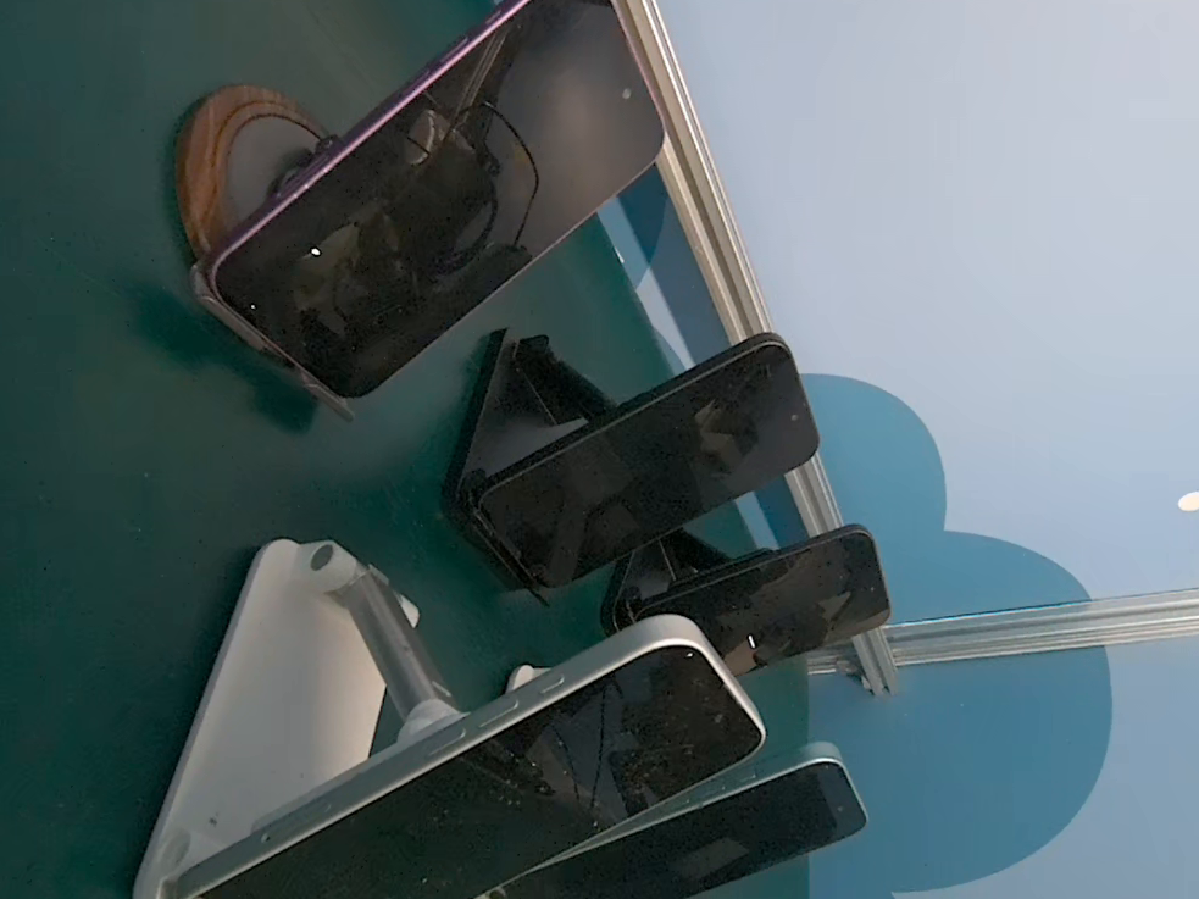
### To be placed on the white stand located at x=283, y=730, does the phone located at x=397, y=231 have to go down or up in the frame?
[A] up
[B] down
[B] down

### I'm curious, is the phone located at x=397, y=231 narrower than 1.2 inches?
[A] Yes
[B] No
[B] No

